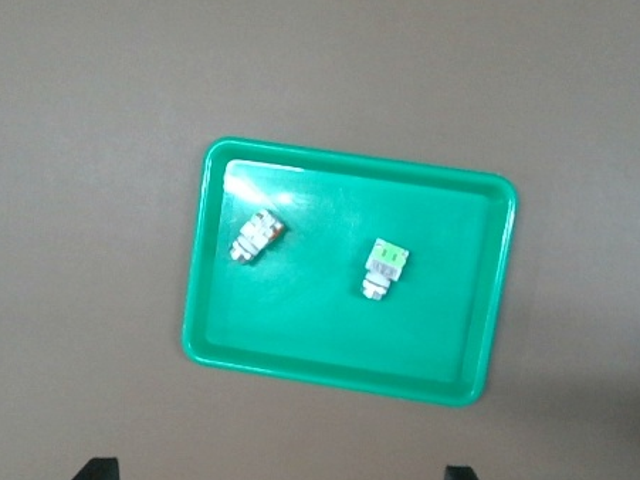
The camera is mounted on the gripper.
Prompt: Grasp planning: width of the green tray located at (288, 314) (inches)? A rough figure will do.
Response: Approximately 13 inches.

